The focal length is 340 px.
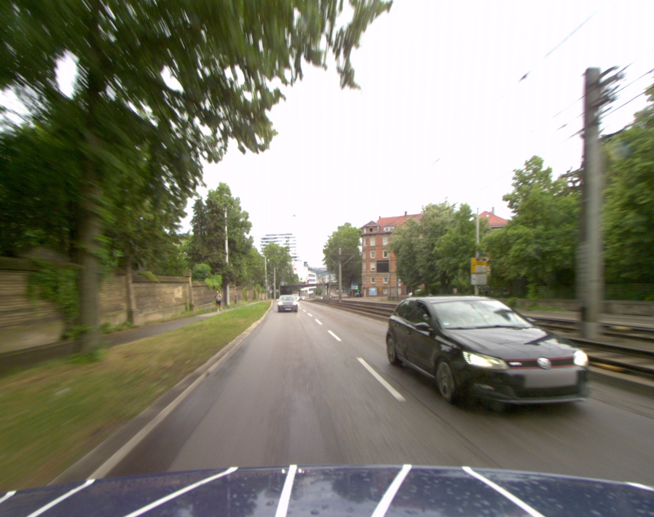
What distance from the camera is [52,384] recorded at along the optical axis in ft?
16.5

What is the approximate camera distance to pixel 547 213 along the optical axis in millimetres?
29823

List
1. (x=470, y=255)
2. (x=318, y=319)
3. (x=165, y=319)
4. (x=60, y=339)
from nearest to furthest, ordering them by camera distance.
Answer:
(x=60, y=339), (x=165, y=319), (x=318, y=319), (x=470, y=255)

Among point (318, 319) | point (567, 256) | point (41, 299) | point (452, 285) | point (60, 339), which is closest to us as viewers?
point (41, 299)

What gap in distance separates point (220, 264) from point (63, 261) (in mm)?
21829

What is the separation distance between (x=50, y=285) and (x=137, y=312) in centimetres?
537

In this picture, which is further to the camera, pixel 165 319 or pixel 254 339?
pixel 165 319

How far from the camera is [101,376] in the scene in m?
5.62

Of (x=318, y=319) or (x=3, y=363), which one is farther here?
(x=318, y=319)

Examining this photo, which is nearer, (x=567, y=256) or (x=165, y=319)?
(x=165, y=319)

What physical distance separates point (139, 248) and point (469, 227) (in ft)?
118

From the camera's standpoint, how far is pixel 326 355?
9.07 metres

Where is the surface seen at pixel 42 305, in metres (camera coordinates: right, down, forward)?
(-8.40, 1.36, 9.00)

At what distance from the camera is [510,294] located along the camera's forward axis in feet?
133

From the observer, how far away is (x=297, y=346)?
34.5 ft

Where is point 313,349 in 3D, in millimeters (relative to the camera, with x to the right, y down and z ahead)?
(-482, 2762, 10016)

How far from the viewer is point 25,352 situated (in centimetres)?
821

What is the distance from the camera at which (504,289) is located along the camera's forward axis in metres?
41.7

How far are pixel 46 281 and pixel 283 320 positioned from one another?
12759 millimetres

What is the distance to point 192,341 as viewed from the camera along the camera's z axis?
1012cm

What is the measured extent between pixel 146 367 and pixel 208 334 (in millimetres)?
5248

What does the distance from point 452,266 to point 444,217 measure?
8.31 metres

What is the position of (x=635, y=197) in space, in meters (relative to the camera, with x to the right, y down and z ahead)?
(16.07, -3.08, 20.10)
